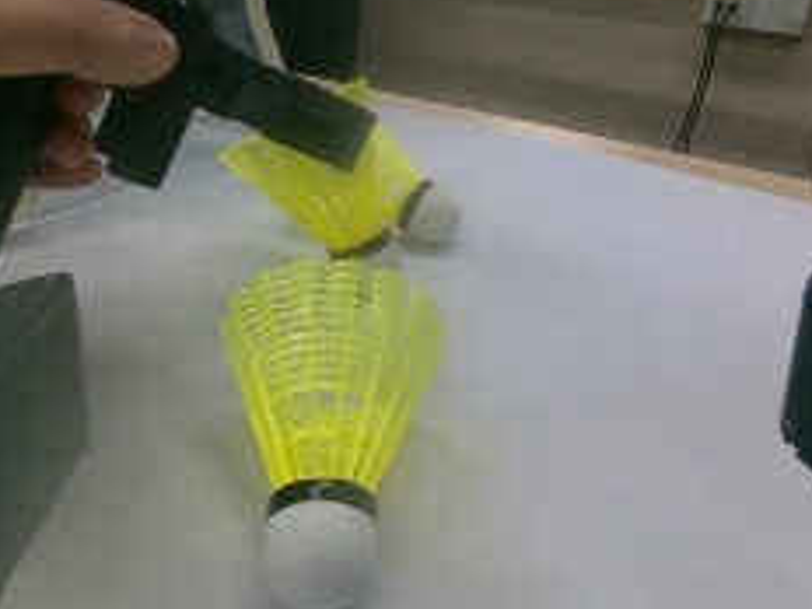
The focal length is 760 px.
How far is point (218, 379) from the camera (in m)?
0.258
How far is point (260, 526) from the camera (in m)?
0.199
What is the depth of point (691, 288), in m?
0.320
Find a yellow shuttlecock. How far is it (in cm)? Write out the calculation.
Location: (334, 330)
Endpoints: (320, 261), (374, 557)
Apparent size = √((374 - 320)² + (557 - 261)²) = 301 px
Physical size ≈ 7.7 cm
Depth = focal length × physical size / apparent size = 760 × 7.7 / 301 = 19.4 cm
